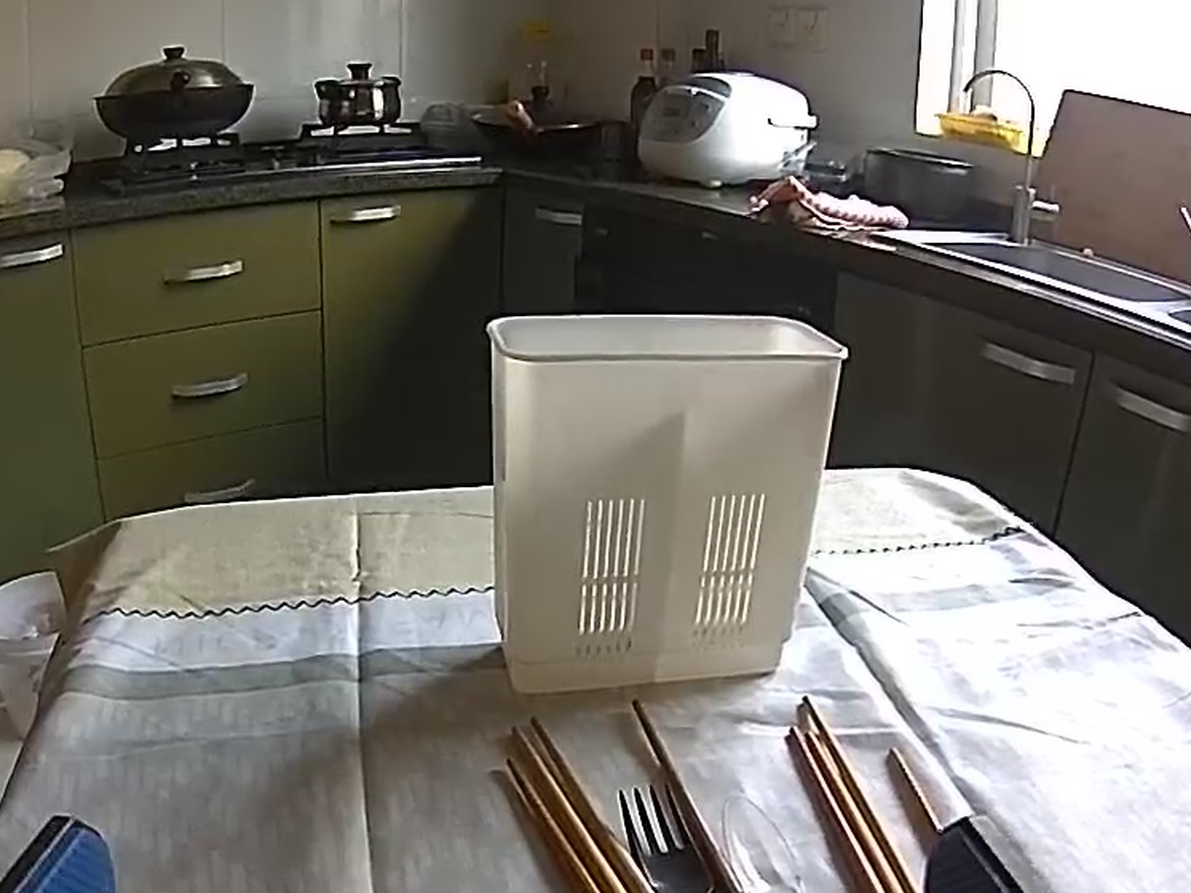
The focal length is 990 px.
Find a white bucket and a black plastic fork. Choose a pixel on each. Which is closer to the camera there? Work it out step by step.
White bucket: pixel (653, 451), depth: about 38.8 cm
Black plastic fork: pixel (680, 876), depth: about 33.6 cm
Compare the depths: 33.6 < 38.8
Answer: black plastic fork
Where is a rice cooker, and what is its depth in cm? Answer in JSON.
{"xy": [716, 125], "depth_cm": 158.5}
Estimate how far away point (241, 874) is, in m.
0.334
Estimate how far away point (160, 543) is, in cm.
56.5
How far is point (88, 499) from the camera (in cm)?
174.5
